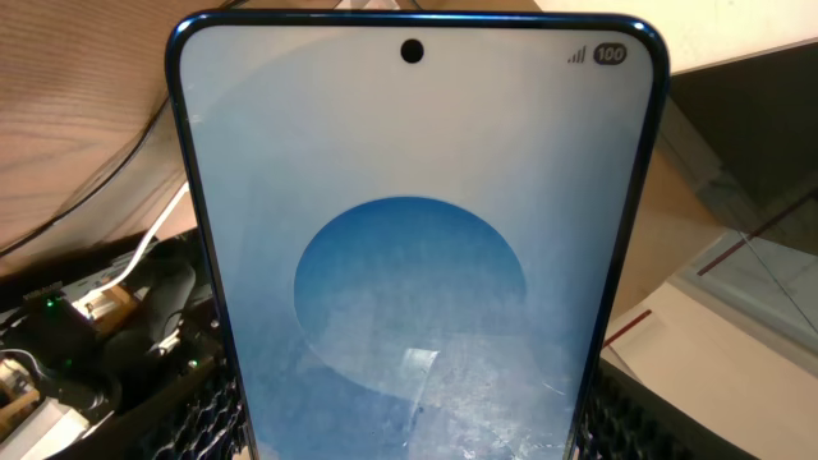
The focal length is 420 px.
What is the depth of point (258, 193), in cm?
7.4
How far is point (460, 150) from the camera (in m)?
0.070
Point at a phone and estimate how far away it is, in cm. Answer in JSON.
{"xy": [416, 145], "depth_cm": 7.0}
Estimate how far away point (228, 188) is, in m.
0.073
